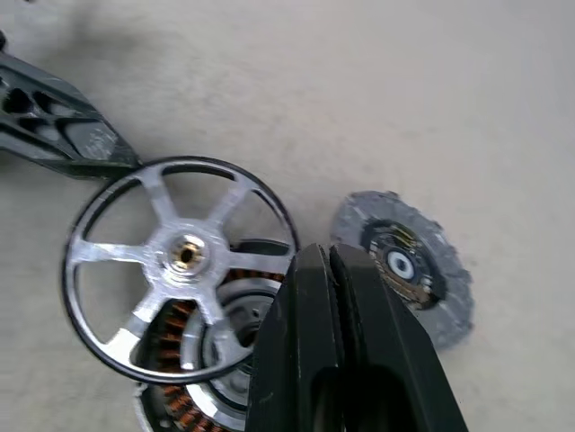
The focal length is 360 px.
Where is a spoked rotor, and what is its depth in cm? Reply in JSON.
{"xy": [186, 258], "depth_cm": 11.1}
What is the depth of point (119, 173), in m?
0.134
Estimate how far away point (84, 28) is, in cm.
19.6
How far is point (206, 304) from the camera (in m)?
0.108
